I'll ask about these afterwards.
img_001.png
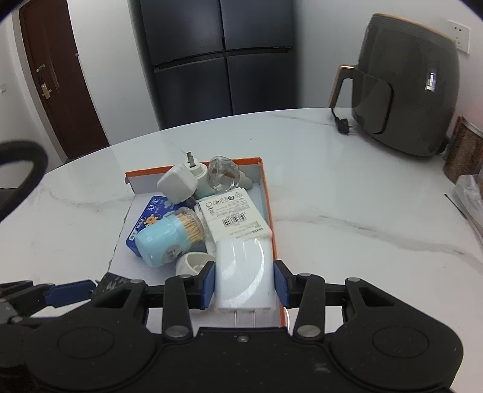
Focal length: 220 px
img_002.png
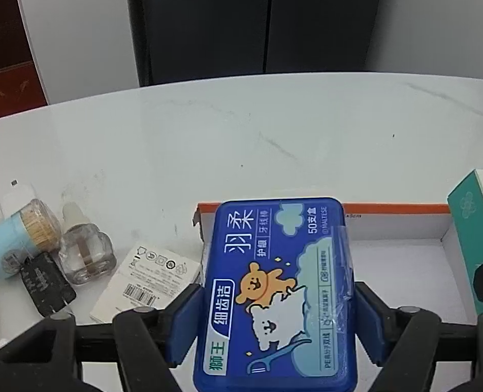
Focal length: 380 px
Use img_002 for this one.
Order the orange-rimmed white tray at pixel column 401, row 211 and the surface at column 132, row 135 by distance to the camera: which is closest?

the orange-rimmed white tray at pixel column 401, row 211

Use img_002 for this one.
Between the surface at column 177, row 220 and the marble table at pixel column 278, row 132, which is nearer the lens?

the surface at column 177, row 220

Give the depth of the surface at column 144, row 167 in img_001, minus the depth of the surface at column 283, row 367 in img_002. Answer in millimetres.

316 millimetres

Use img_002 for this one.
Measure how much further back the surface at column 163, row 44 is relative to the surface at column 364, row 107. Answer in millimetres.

727 millimetres

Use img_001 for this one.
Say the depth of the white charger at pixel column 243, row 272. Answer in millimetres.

128 millimetres

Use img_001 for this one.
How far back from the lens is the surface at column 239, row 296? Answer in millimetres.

119 millimetres

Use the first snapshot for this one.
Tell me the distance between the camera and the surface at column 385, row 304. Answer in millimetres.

69 millimetres

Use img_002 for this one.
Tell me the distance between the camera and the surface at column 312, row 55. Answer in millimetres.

1316 millimetres

